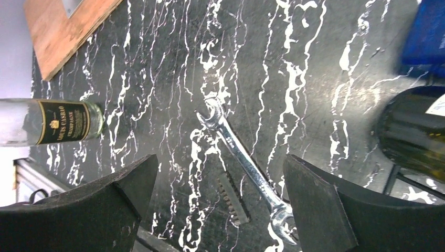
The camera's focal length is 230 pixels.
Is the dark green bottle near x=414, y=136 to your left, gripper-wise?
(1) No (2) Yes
(1) No
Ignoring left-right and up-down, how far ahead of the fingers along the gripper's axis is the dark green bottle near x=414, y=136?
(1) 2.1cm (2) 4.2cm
(1) 2.1cm
